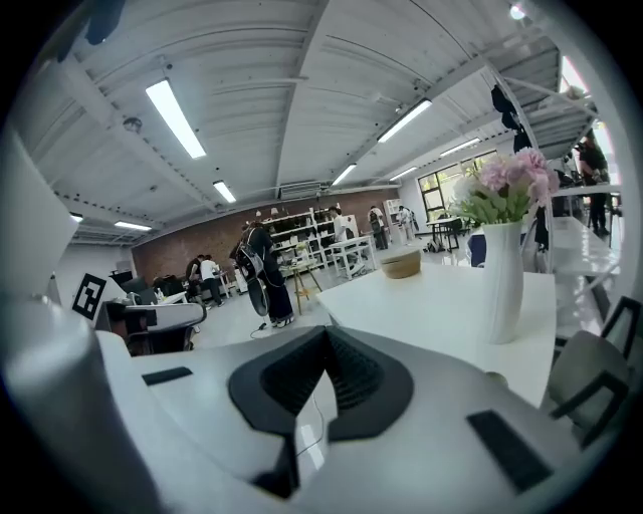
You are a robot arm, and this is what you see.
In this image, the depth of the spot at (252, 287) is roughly 1.7 meters.
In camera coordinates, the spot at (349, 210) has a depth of 5.1 meters.
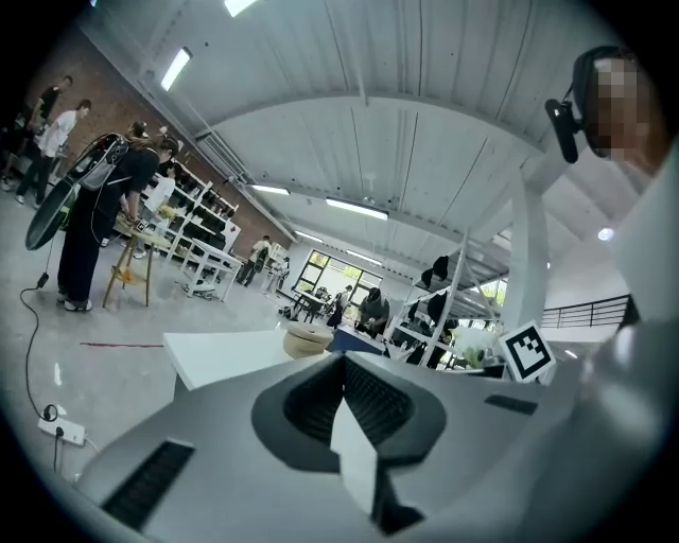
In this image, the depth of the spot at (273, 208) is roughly 5.1 meters.
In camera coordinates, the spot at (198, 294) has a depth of 2.0 meters.
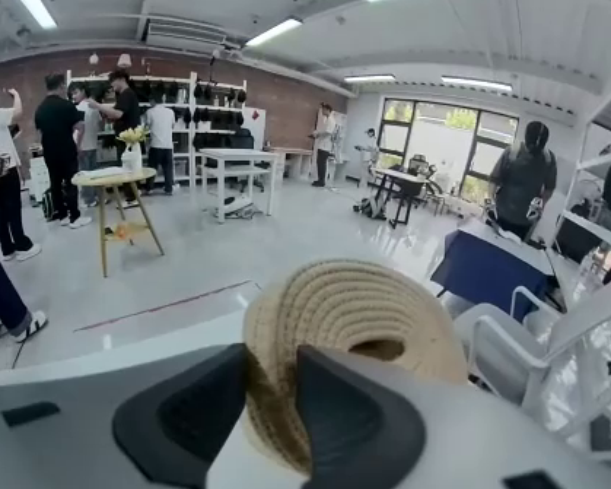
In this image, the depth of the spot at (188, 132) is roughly 3.2 meters.
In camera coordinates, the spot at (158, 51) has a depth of 2.5 meters.
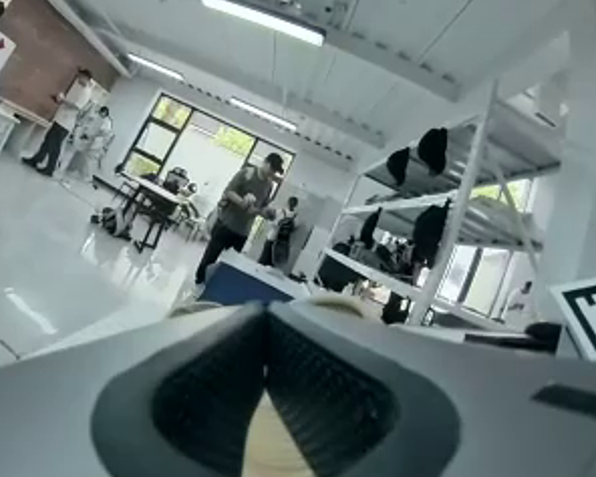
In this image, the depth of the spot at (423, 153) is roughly 1.5 meters.
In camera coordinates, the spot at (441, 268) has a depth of 1.2 meters.
